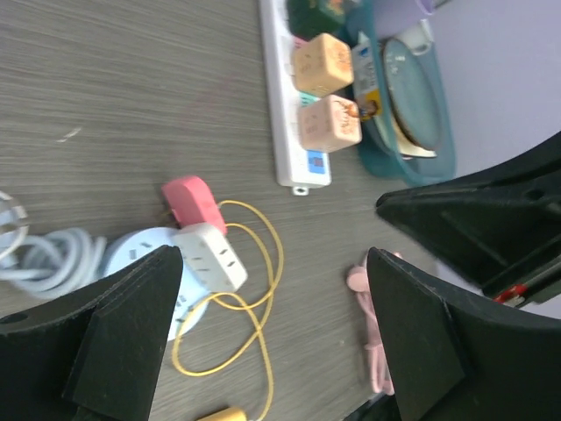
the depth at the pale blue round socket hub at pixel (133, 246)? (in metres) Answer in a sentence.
The estimated depth of the pale blue round socket hub at pixel (133, 246) from the camera is 0.287 metres.

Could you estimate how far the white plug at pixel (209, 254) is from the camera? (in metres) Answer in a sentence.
The white plug at pixel (209, 254) sits 0.281 metres from the camera.

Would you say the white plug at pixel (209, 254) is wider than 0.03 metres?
Yep.

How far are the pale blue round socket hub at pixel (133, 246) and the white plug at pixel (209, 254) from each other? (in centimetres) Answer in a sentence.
The Euclidean distance from the pale blue round socket hub at pixel (133, 246) to the white plug at pixel (209, 254) measures 6.5 centimetres.

